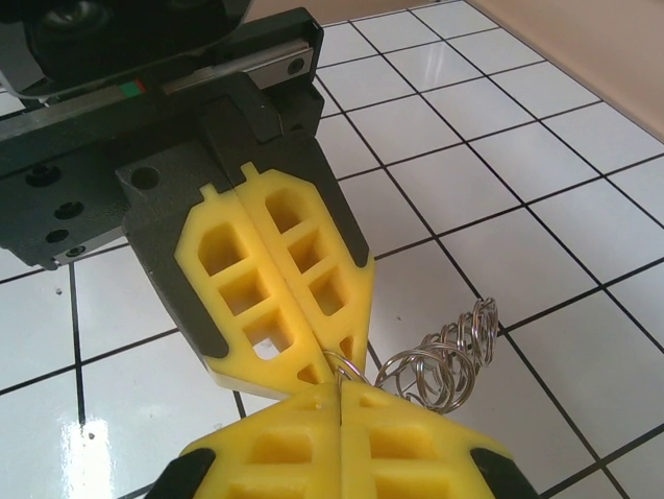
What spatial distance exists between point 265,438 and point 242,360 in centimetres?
2.9

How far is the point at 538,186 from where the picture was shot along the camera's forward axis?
1.335 ft

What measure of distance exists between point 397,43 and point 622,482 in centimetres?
54.6

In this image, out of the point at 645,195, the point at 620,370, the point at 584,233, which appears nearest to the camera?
the point at 620,370

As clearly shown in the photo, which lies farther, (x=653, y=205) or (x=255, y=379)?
(x=653, y=205)

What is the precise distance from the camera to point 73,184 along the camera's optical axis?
10.2 cm

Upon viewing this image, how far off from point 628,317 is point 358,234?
311mm

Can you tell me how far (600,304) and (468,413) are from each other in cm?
14.9

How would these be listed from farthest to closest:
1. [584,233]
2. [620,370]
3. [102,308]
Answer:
[584,233], [102,308], [620,370]

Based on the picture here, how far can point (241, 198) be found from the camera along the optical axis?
10.3 centimetres

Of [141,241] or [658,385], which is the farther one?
[658,385]

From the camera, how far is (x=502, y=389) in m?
0.286

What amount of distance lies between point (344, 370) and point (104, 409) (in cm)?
24.5

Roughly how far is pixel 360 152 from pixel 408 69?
0.583 feet

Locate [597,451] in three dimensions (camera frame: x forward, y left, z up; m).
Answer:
(0.262, -0.172, -0.131)

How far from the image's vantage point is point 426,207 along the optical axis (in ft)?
1.277

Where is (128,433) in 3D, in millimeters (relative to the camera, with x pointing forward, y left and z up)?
(267, 134, -121)

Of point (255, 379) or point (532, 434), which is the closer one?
point (255, 379)

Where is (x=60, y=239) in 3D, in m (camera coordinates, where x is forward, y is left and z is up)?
(0.117, 0.077, 0.003)

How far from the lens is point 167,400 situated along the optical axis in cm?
28.0

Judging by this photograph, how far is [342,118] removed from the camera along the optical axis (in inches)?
18.54

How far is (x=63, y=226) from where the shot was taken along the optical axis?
0.370 ft

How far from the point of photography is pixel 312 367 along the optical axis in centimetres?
10.4
